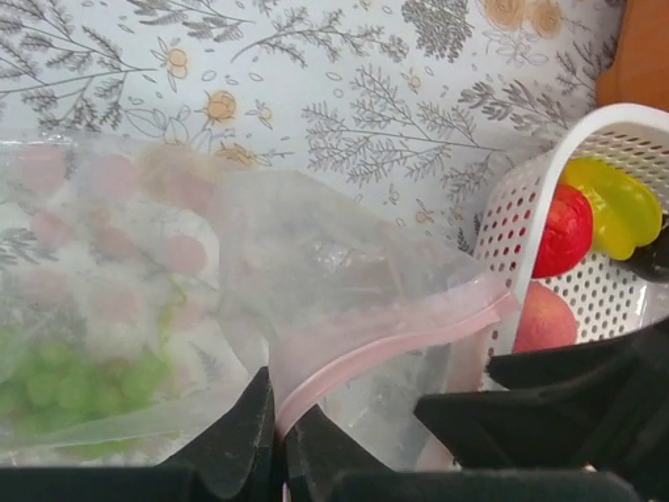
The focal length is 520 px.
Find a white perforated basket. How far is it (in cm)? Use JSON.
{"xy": [667, 151], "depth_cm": 36.0}
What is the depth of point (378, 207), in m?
0.373
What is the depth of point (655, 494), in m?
0.196
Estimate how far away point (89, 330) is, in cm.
31.1
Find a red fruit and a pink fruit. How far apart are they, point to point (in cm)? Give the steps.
Red fruit: pixel (567, 232), depth ≈ 34.4 cm
Pink fruit: pixel (547, 321), depth ≈ 33.7 cm
Gap in the image plane ≈ 6.3 cm
Depth gap = 34.4 - 33.7 = 0.7 cm
Distance = √(gap in the image plane² + depth gap²) = √(6.3² + 0.7²) = 6.3 cm
